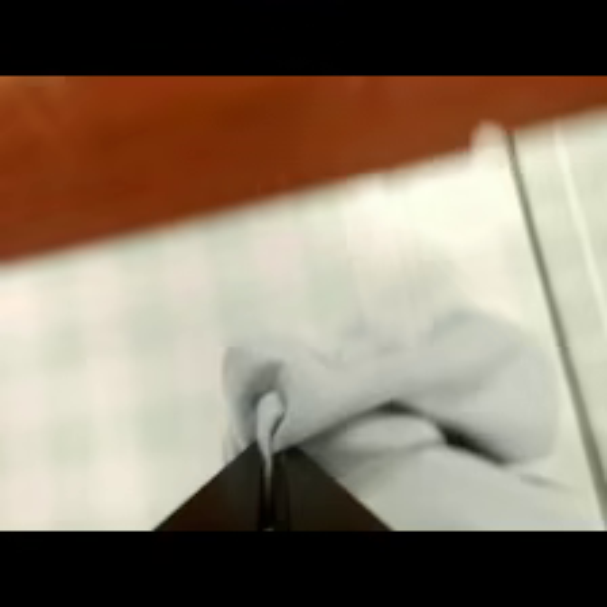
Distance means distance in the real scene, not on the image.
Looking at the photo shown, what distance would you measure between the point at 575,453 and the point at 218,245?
347 mm

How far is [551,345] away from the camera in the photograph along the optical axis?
19.99 inches

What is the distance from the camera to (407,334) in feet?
1.731

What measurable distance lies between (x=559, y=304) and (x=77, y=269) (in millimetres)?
431

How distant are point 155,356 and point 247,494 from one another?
1.358 ft

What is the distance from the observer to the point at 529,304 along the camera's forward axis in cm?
52.2

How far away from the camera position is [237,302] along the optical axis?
0.557 m

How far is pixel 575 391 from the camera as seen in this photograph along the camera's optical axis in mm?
494

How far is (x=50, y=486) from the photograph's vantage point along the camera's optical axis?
531 millimetres

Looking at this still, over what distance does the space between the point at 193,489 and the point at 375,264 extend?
25.0 cm

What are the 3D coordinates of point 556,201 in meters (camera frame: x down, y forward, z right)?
(-0.120, 0.550, 0.259)

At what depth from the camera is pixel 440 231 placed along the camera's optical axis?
55.4 centimetres

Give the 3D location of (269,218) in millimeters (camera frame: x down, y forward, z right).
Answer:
(-111, 580, 6)

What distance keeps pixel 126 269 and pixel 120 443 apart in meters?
0.162

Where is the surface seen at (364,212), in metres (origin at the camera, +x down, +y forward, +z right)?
(-0.114, 0.569, 0.092)

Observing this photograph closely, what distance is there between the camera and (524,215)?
0.549 m

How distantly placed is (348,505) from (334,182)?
0.464 m

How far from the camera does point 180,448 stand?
526 millimetres
